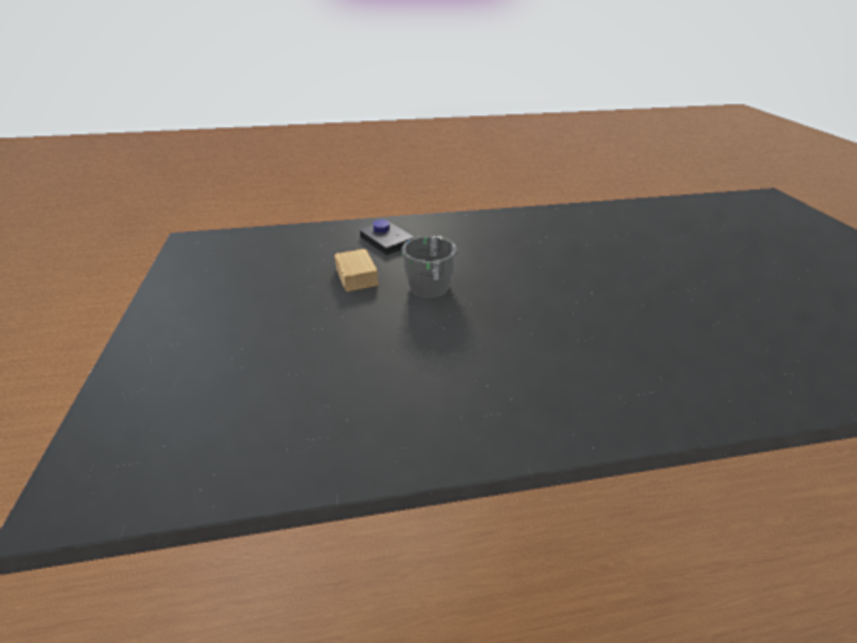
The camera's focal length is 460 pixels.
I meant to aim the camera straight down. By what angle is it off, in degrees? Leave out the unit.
52

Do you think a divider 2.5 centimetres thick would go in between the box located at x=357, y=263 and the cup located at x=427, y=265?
Yes.

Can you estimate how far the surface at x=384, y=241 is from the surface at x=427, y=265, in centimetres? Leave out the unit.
18.9

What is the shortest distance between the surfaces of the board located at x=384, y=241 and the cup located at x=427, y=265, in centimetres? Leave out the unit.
9.2

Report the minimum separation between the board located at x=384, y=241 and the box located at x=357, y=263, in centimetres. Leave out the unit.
4.4

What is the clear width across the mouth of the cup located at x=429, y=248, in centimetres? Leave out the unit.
7.7

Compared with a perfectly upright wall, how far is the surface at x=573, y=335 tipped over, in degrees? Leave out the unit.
90

